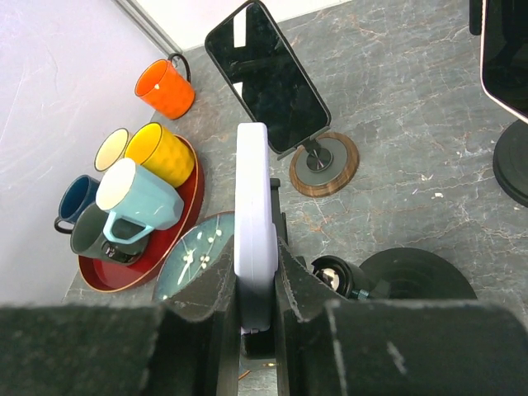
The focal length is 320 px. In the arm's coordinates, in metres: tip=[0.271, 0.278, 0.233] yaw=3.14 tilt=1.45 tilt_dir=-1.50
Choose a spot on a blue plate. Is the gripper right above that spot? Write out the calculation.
Blue plate: at (199, 247)
Going straight down, the gripper lands at: (382, 324)
Offset right in the picture ≈ -0.224 m
Offset up in the picture ≈ 0.126 m
Picture right, in the arm's axes = (cos(yaw), sin(yaw)) = (cos(3.14), sin(3.14)) = (-1.000, 0.002)
Picture up, in the arm's axes = (-sin(yaw), cos(yaw)) = (-0.002, -1.000)
Move = offset right × picture right + offset up × picture up = -0.224 × (-1.000, 0.002) + 0.126 × (-0.002, -1.000) = (0.224, -0.126) m
Target = tip + move = (0.271, 0.278) + (0.224, -0.126) = (0.495, 0.152) m
Length of the move = √(0.224² + (-0.126)²) = 0.257 m
Lined up (within 0.02 m)? 0.257 ≥ 0.02, so no
